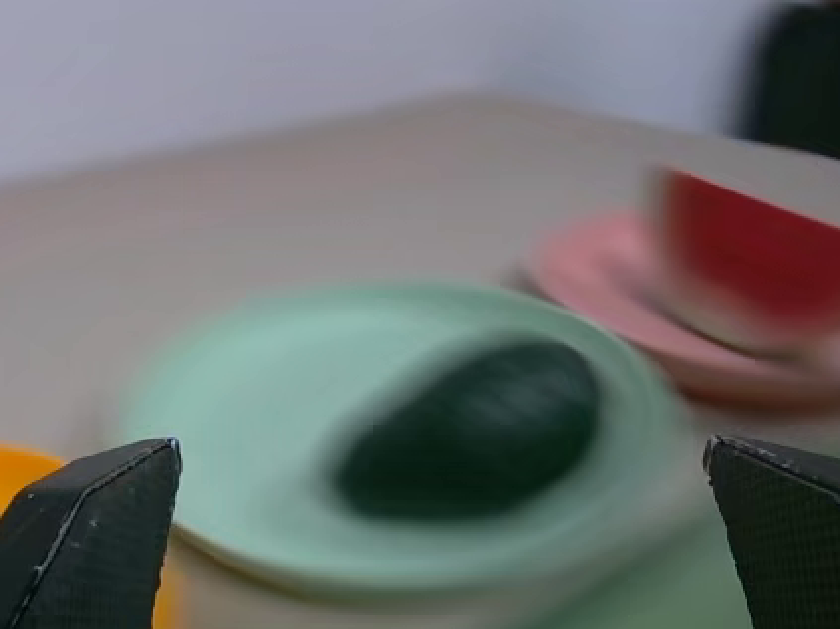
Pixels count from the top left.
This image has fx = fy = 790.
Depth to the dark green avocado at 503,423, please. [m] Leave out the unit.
0.238

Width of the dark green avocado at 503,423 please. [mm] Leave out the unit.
49

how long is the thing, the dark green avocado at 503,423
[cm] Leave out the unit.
8.7

